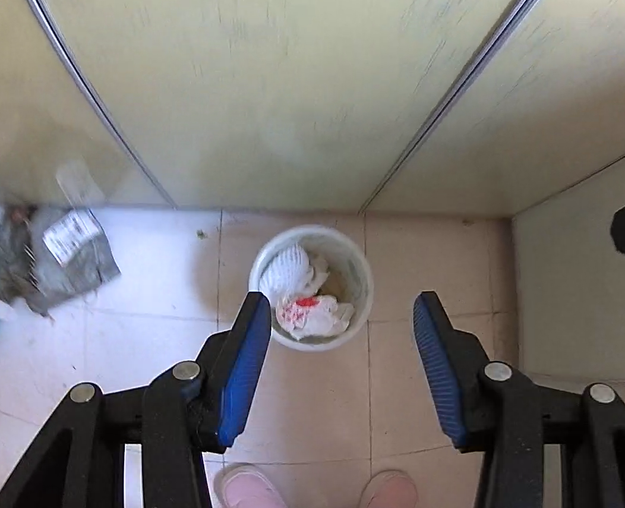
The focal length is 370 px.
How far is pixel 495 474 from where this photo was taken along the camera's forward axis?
0.148 feet

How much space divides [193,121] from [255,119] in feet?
0.23

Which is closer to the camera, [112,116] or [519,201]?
[112,116]

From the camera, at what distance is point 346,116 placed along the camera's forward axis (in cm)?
36.0

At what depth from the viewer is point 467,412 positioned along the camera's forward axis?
0.208ft

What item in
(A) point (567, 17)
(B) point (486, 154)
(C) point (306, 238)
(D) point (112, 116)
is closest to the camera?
(A) point (567, 17)

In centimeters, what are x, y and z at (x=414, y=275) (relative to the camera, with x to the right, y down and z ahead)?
(19.8, 4.4, 69.2)

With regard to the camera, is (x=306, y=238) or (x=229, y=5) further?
(x=306, y=238)

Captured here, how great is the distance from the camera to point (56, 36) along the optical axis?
0.20 m

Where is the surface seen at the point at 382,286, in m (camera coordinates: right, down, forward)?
(0.131, 0.062, 0.684)

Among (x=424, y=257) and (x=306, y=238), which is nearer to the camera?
(x=306, y=238)

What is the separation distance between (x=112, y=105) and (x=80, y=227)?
0.39 meters

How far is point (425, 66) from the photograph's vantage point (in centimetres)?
27.0

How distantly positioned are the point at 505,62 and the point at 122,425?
0.34 m

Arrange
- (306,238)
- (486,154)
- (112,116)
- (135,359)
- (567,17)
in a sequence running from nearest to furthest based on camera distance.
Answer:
(567,17), (112,116), (486,154), (306,238), (135,359)

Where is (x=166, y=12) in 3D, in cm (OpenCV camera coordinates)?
(-10.9, -16.7, 20.4)

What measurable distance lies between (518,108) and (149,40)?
0.36 meters

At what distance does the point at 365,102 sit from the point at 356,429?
22.66 inches

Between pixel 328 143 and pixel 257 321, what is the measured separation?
35.7 centimetres

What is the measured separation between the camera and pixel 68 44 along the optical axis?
0.710ft

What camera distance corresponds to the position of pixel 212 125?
374mm

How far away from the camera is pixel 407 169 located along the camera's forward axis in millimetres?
486

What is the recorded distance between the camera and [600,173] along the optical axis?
0.41m
